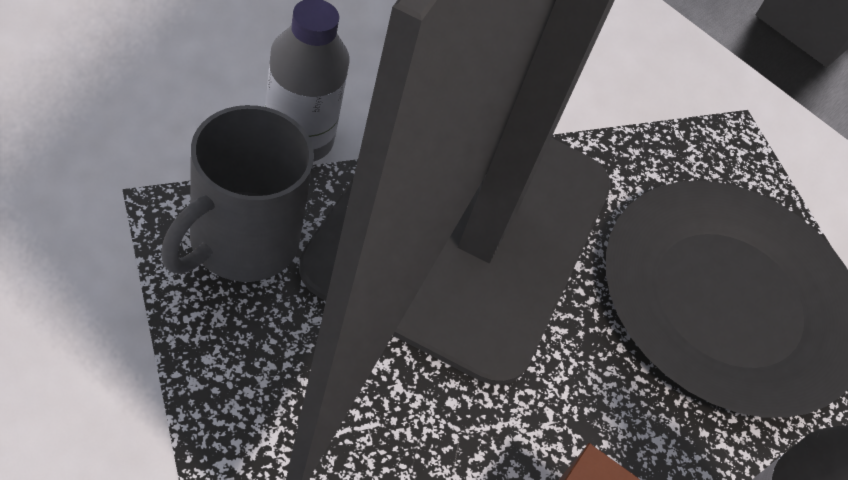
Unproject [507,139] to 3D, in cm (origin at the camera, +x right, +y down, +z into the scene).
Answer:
(5.0, -6.1, 60.8)

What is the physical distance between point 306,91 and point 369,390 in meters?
0.202

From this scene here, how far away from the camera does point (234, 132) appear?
0.649 metres

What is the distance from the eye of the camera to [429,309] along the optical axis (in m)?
0.673

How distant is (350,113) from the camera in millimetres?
772

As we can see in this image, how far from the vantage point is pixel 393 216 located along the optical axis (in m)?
0.354

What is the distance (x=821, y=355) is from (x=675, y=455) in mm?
143

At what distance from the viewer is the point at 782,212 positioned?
78.0cm

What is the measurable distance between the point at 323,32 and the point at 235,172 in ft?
0.375

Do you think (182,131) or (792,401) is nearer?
(792,401)

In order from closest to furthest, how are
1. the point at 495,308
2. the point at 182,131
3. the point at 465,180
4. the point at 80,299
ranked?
the point at 465,180 → the point at 80,299 → the point at 495,308 → the point at 182,131

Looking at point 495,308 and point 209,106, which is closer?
point 495,308

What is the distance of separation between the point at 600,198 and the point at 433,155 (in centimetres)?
40.3

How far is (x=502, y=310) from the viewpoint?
684 mm

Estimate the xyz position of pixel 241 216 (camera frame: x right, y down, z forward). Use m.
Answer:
(-0.110, -0.014, 0.609)

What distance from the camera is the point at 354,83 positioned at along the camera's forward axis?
2.592ft

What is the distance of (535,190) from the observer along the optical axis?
75.0cm
